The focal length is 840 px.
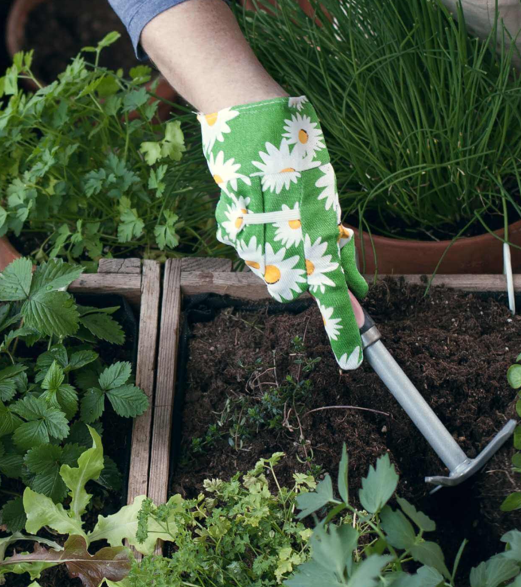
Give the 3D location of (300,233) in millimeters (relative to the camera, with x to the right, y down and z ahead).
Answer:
(44, -66, 918)

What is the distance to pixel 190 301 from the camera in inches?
40.0

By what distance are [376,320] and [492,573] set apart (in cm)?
39

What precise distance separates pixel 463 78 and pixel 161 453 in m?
0.60

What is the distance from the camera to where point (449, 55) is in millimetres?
1055

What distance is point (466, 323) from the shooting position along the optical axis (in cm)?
95

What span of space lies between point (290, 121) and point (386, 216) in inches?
10.5

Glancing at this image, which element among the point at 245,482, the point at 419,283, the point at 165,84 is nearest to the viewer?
the point at 245,482

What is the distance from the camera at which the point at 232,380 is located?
95 cm

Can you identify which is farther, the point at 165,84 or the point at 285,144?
the point at 165,84

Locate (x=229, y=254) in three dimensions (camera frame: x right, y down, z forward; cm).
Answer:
(-4, -5, 112)

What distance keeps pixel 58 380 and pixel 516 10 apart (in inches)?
30.4

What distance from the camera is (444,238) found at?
3.69 ft

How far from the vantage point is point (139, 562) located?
0.82 metres

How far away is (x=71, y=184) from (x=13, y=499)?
16.2 inches

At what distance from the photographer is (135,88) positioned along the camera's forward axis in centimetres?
114

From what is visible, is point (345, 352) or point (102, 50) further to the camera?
point (102, 50)

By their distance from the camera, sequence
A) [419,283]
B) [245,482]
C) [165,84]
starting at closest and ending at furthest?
[245,482] → [419,283] → [165,84]

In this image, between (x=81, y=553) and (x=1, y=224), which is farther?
(x=1, y=224)

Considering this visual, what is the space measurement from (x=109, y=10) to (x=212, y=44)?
1176 mm

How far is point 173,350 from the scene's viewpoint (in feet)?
3.16

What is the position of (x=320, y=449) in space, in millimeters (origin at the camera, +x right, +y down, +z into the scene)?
(63, 160, 869)

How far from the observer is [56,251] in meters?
1.05
